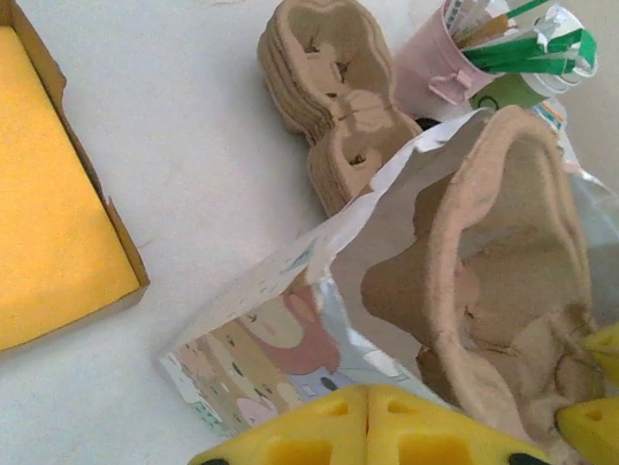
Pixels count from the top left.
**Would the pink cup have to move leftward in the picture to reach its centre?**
yes

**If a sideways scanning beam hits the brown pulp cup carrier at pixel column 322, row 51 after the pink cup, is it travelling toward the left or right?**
left

